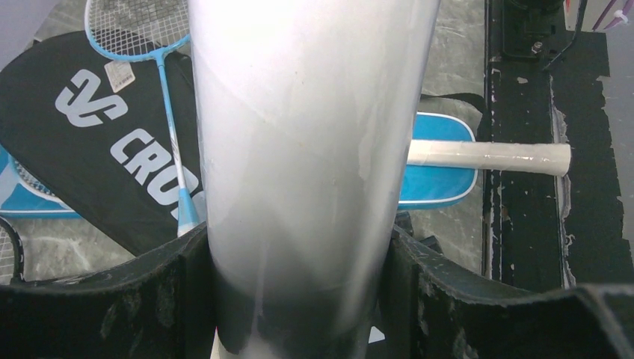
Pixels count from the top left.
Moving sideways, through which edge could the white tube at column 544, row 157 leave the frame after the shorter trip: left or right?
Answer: Right.
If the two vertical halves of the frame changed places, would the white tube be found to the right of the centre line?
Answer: No.
